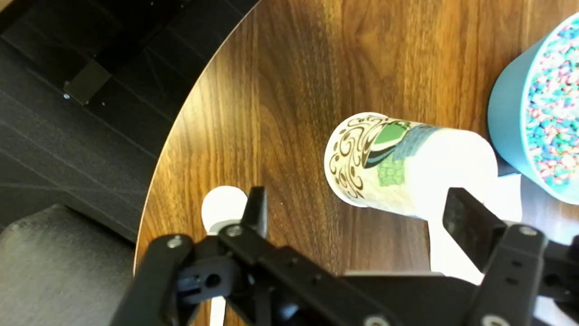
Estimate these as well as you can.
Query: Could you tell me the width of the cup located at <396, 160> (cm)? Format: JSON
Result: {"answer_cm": 6.4}
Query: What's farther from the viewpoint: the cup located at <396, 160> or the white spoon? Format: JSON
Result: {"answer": "white spoon"}
